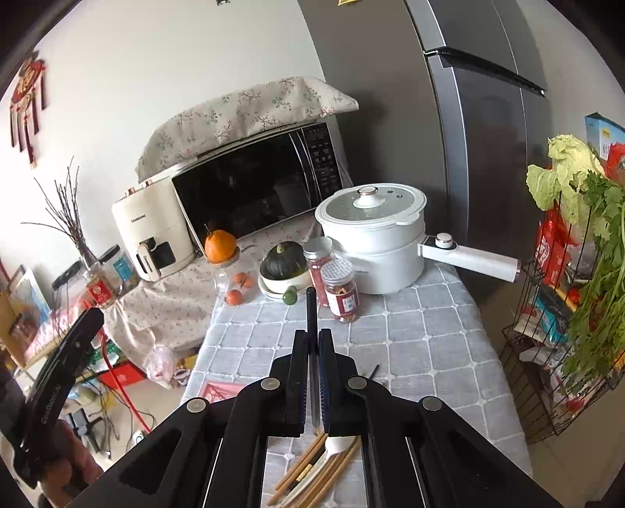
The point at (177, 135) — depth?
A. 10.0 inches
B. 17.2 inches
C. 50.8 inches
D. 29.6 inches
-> B
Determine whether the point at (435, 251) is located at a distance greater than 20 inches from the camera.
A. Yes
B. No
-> B
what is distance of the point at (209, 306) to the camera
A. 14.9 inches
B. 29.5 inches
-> B
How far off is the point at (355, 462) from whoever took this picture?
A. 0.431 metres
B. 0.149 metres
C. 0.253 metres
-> C
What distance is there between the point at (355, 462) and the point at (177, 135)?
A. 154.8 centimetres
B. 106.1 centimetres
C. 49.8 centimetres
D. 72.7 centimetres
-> D
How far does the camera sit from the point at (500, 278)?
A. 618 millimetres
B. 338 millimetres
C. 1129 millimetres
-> B
